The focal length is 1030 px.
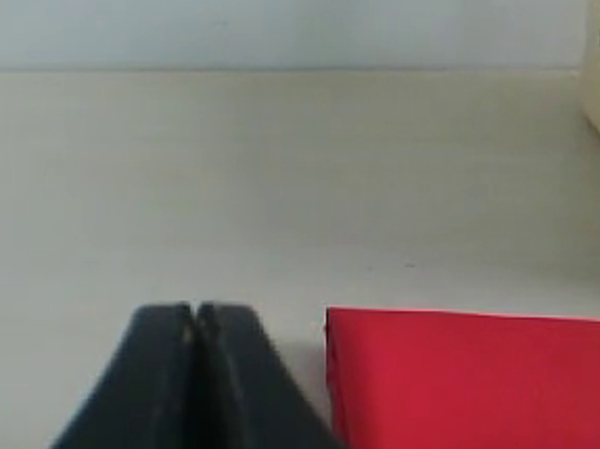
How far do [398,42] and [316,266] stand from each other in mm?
247

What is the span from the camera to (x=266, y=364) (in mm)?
103

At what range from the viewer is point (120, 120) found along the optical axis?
2.054ft

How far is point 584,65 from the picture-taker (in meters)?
0.627

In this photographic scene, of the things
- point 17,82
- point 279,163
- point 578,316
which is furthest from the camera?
point 17,82

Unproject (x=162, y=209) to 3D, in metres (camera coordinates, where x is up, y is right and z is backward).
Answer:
(0.007, -0.072, -0.537)

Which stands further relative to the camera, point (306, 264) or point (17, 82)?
point (17, 82)

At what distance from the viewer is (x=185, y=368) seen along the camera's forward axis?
100mm

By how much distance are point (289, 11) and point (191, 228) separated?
0.213 meters

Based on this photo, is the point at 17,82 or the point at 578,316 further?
the point at 17,82

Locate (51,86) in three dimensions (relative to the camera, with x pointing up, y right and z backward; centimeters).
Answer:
(9.0, -16.4, -66.4)

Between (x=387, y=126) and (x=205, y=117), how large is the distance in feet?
0.364

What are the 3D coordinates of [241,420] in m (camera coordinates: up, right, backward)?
(-0.017, -0.005, -0.092)

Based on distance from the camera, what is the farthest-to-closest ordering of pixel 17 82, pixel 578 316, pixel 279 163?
pixel 17 82
pixel 279 163
pixel 578 316

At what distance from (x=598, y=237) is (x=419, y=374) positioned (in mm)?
158

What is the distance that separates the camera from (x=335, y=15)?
2.214ft

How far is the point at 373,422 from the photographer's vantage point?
39.1 centimetres

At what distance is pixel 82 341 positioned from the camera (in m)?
0.443

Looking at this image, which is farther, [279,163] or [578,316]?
[279,163]

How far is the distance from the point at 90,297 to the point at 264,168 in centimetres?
14.6

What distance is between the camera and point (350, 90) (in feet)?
2.193

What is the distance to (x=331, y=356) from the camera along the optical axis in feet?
1.396

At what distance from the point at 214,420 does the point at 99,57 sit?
24.32 inches
